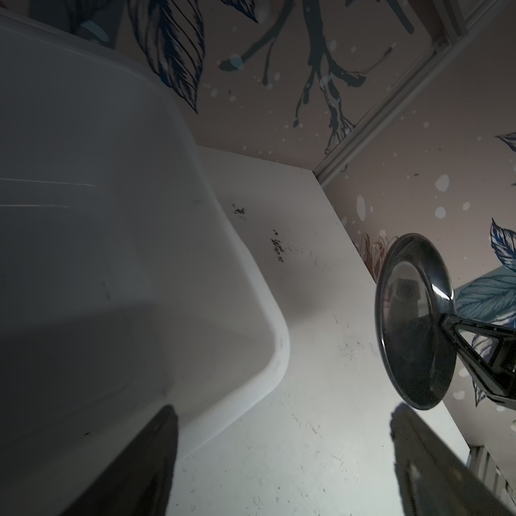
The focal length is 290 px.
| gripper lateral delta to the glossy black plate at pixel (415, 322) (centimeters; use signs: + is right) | +13.7 |
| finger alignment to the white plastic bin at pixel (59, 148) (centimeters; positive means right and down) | -22.7, -4.3 |
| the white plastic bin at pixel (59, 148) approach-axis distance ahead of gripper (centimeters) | 25.4 |
